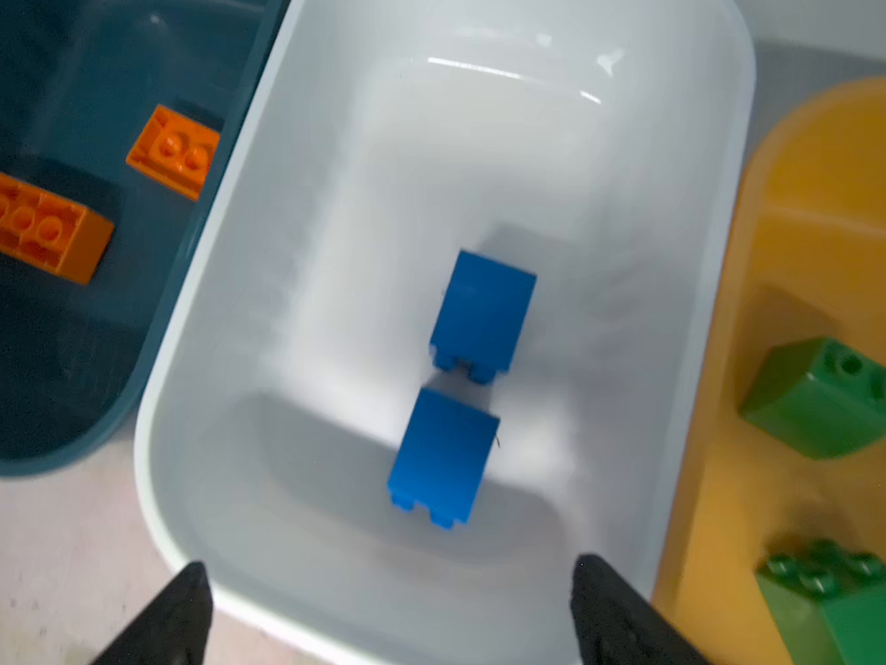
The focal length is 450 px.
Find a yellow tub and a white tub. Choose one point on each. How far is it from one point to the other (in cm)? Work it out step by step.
Yellow tub: pixel (875, 185), depth ~ 17.3 cm
White tub: pixel (497, 115), depth ~ 22.2 cm
Gap in the image plane ~ 14.1 cm
Depth gap = 22.2 - 17.3 = 4.9 cm
Straight-line distance = sqrt(gap in the image plane**2 + depth gap**2) = sqrt(14.1**2 + 4.9**2) = 14.9 cm
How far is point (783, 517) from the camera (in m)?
0.183
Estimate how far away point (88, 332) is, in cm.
22.7
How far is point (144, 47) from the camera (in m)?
0.250
